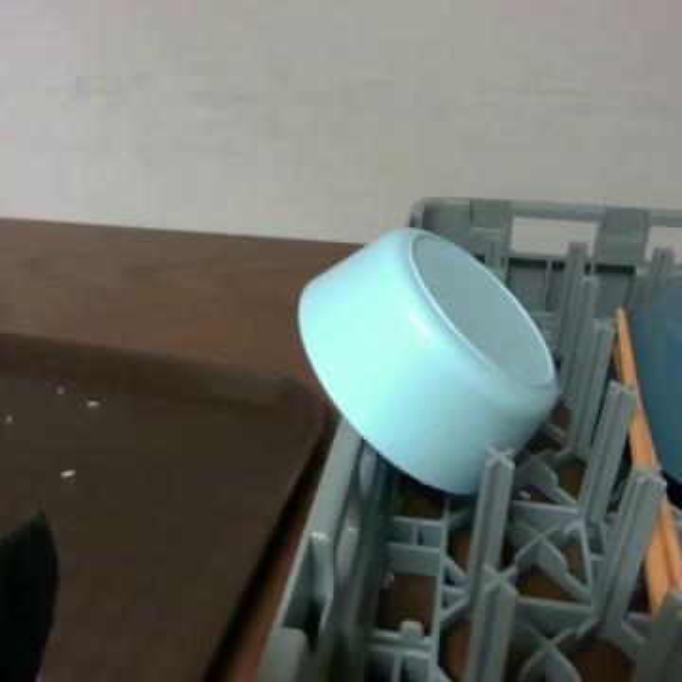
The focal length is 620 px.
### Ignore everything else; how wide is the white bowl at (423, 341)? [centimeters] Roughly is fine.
10cm

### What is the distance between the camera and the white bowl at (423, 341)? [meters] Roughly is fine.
0.22m or so.

